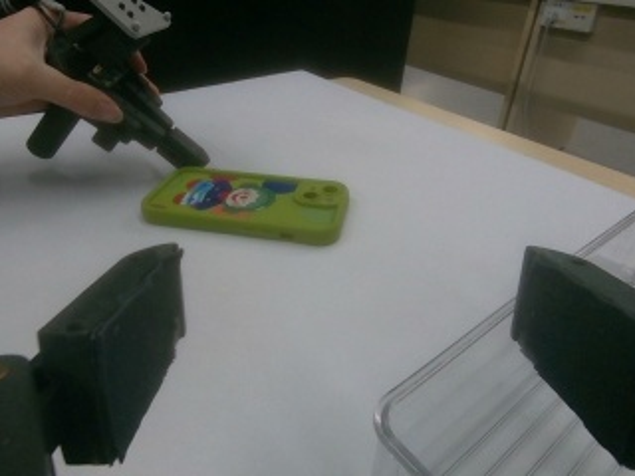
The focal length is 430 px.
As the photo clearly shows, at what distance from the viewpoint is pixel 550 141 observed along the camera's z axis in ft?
5.516

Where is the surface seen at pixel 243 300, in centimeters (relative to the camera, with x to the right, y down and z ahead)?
(-4.4, 3.7, 25.5)

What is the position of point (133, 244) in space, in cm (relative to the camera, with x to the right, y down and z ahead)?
(-12.8, 0.5, 29.8)

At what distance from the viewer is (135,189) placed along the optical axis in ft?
1.188

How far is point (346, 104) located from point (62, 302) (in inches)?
16.52

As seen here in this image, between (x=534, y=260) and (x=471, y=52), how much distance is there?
1.951 m

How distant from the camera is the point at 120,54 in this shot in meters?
0.325

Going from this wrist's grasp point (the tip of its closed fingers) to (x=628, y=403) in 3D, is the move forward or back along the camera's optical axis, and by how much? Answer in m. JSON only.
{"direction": "back", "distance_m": 0.042}

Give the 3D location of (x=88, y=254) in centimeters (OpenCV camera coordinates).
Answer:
(-15.4, 1.1, 28.6)

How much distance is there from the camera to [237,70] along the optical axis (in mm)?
1108

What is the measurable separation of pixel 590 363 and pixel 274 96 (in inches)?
21.73

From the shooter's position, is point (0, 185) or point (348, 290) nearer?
point (348, 290)

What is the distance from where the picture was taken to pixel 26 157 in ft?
1.328

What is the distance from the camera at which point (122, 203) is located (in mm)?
343

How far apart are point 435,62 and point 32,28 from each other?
6.237ft

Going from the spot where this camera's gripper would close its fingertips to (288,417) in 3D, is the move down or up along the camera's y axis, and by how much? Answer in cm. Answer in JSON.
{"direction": "down", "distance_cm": 7.4}

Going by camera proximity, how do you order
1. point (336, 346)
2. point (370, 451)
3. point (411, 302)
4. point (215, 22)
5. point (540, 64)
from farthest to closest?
1. point (540, 64)
2. point (215, 22)
3. point (411, 302)
4. point (336, 346)
5. point (370, 451)

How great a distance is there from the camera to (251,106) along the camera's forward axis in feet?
1.774

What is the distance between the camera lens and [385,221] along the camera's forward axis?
1.091 feet

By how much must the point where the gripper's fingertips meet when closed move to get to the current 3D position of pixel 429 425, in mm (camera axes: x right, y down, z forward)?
(43, 77, 79)

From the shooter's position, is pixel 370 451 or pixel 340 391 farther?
pixel 340 391

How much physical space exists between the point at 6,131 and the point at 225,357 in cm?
41.1

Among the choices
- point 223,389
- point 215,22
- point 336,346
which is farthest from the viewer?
point 215,22

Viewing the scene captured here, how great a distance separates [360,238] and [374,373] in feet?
0.386

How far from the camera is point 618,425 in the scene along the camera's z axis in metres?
0.073

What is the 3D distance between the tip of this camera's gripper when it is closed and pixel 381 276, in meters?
0.170
